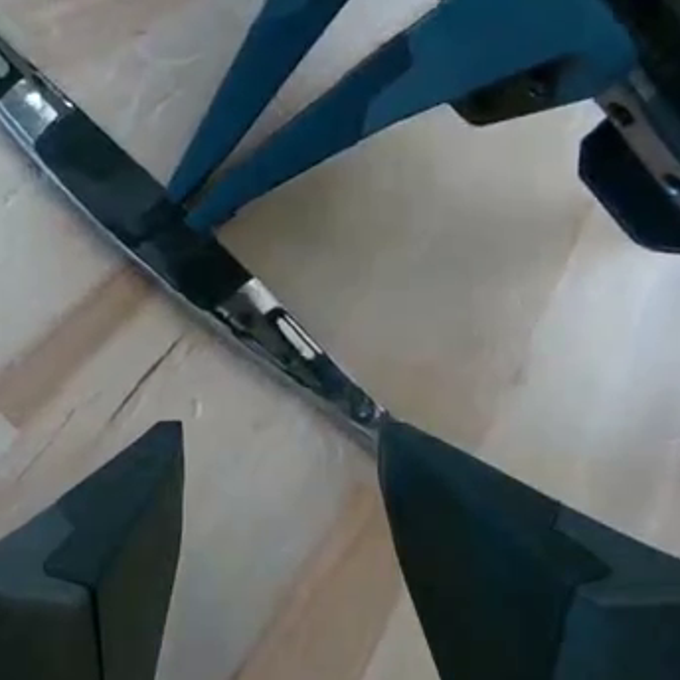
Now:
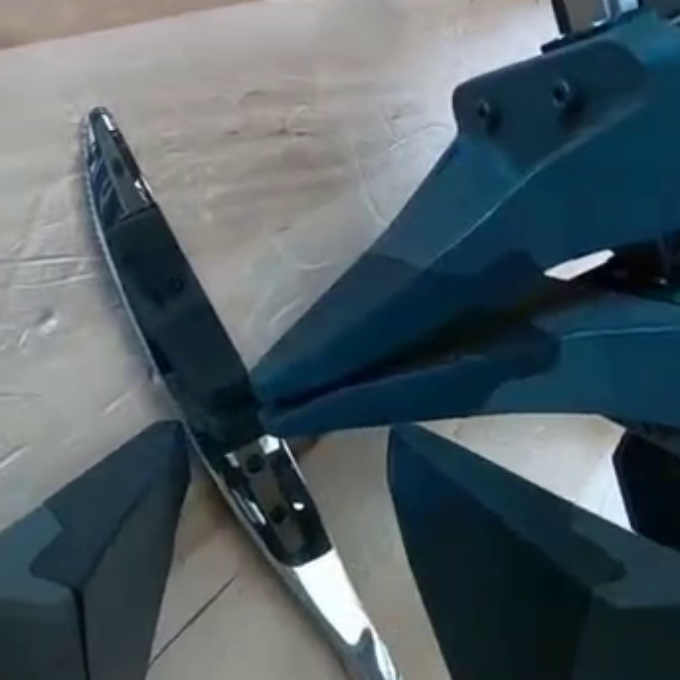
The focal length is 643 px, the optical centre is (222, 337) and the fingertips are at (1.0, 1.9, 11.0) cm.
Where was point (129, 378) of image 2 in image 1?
[18, 176]
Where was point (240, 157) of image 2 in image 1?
out of view
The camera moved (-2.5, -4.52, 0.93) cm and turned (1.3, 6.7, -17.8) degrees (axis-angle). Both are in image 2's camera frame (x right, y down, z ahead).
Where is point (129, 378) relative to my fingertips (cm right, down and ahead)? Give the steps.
Same point in image 1: (18, 176)
Lens distortion: small
Without the rotation = (18, 176) rotated by (-1.3, -6.7, 17.8) degrees = (-5, 117)
Disparity in y = 117 − 378 = -261 px
Pixels from centre = 117 − 337 = -220 px
Depth = (focal length × move down − pixels from centre × move ahead) / disparity = (643 × (-4.52) − (-220) × 0.93) / (-261) = (-2906.36 − (-204.6)) / (-261) = -2701.76 / (-261) = 10.4 cm
Right of the camera = (x − centre x) × depth / focal length = (129 − 222) × 10.4 / 643 = -1.5 cm
Down from the camera = (y − centre y) × depth / focal length = (378 − 337) × 10.4 / 643 = 0.7 cm
Offset = (right, down, depth) − fingertips = (-1.5, 0.7, 10.4) − (1.0, 1.9, 11.0) = (-2.5, -1.2, -0.6) cm
Between the fingers? maybe
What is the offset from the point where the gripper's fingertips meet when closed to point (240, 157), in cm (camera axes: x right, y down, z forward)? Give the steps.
Same point in image 1: out of view, so can't triangulate
Depth ≈ 11.9 cm
Right of the camera = (x − centre x) × depth / focal length = (240 − 222) × 11.9 / 643 = 0.3 cm
Down from the camera = (y − centre y) × depth / focal length = (157 − 337) × 11.9 / 643 = -3.3 cm
Offset = (right, down, depth) − fingertips = (0.3, -3.3, 11.9) − (1.0, 1.9, 11.0) = (-0.7, -5.2, 0.9) cm
Between the fingers? no
